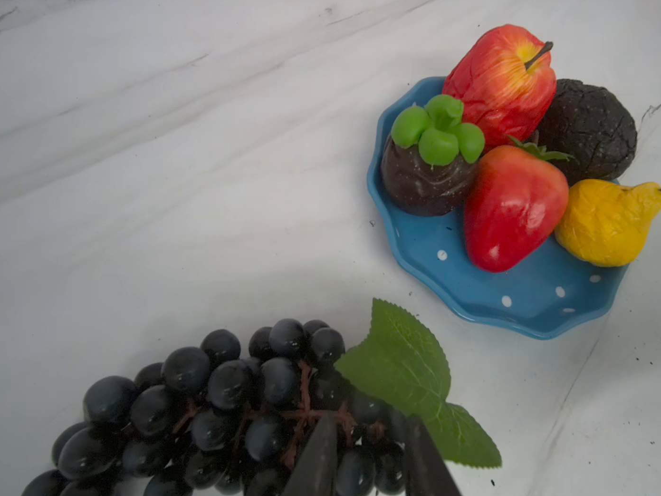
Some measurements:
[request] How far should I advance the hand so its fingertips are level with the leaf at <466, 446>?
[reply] 7 mm
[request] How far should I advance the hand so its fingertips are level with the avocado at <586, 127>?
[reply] 157 mm
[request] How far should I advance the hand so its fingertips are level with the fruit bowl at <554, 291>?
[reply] 123 mm
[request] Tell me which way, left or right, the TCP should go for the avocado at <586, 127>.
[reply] right
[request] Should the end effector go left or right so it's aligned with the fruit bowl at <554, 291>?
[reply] right
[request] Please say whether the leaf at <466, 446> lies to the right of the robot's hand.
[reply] yes
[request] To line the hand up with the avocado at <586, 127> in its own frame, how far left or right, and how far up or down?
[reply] right 140 mm, up 63 mm
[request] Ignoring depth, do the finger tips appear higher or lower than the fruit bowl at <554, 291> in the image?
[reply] lower
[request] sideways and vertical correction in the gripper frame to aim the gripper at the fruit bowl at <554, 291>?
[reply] right 126 mm, down 34 mm
